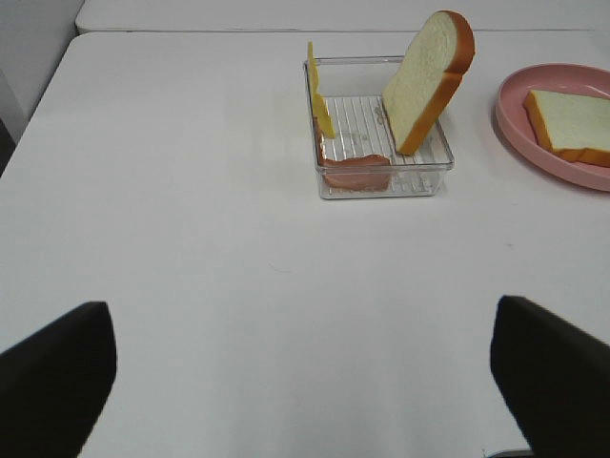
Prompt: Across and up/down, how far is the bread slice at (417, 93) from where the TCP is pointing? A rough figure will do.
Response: 5 in to the right, 0 in up

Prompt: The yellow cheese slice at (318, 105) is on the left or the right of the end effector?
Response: Right

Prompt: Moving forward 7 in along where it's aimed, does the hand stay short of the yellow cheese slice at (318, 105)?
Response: Yep

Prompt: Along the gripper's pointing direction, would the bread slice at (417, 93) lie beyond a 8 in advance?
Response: Yep

